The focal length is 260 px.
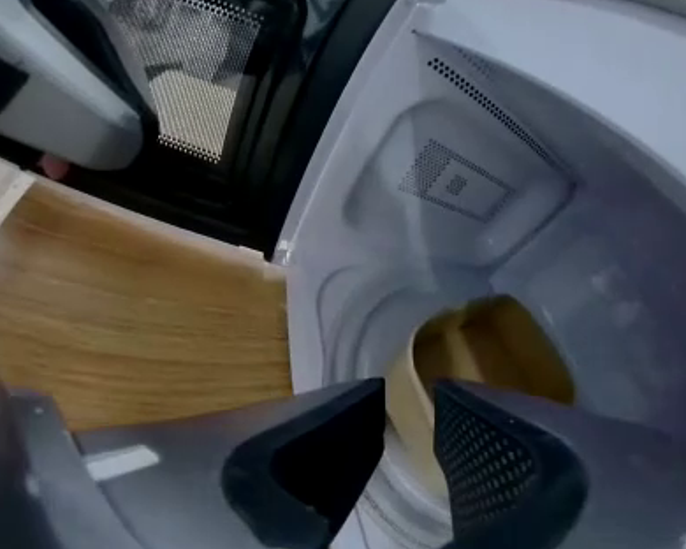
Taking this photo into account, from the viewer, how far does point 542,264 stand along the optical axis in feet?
0.861

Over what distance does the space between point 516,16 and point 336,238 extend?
193 mm

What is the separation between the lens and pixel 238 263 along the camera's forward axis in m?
0.242

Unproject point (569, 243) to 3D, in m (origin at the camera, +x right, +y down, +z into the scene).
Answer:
(0.256, -0.031, 0.232)

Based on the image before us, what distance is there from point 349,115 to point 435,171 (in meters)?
0.102

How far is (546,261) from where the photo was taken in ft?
0.847

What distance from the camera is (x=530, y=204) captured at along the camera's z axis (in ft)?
0.791

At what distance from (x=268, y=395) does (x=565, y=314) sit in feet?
1.019

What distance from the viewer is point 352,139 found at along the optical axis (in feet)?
0.517

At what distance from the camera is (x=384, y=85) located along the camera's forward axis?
12.9 centimetres

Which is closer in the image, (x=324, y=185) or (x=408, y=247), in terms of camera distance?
(x=324, y=185)

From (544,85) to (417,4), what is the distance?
114 millimetres

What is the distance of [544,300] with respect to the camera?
0.260 meters

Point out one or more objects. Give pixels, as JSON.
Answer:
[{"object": "tan container", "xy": [498, 342]}]

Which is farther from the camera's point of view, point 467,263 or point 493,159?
point 467,263

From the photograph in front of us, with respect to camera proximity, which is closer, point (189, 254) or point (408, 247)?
point (189, 254)

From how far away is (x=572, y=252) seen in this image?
0.229 m

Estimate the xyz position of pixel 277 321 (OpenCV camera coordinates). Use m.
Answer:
(-0.056, 0.039, 0.229)
